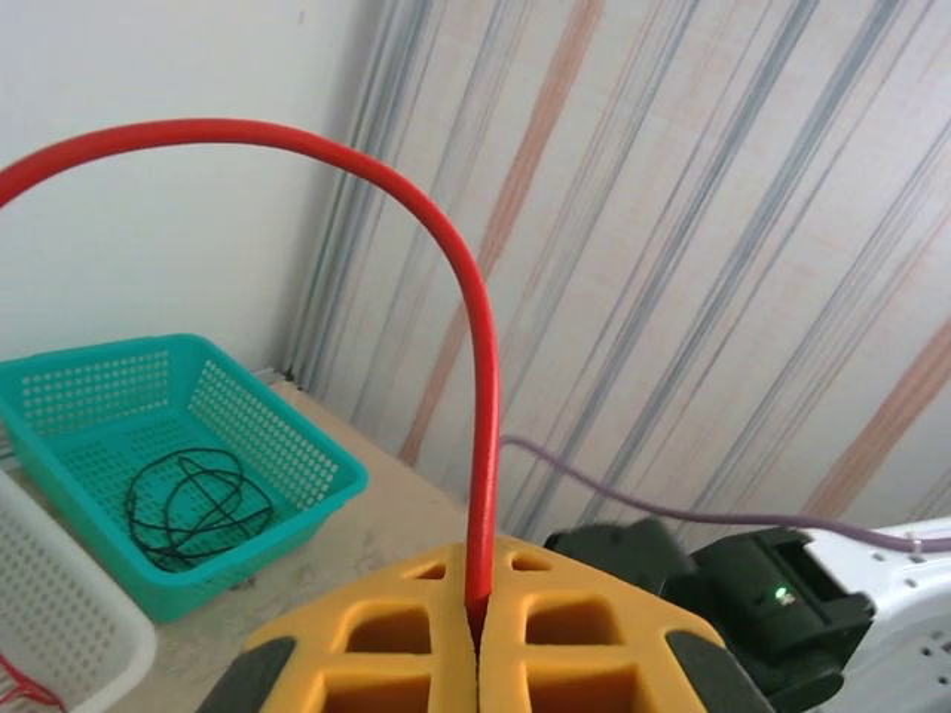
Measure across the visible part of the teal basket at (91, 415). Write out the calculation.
Physical size: about 26.8 cm
Edges: (72, 525), (244, 370)
Size in pixels = sqrt((244 - 72)^2 + (525 - 370)^2) = 232 px
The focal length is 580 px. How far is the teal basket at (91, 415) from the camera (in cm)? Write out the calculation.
Distance from the camera = focal length * physical size / size in pixels = 580 * 26.8 / 232 = 67.0 cm
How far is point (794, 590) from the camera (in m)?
0.299
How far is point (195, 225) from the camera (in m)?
0.766
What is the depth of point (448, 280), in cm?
86.3
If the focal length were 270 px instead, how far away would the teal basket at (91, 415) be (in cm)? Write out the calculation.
Distance from the camera = focal length * physical size / size in pixels = 270 * 26.8 / 232 = 31.2 cm
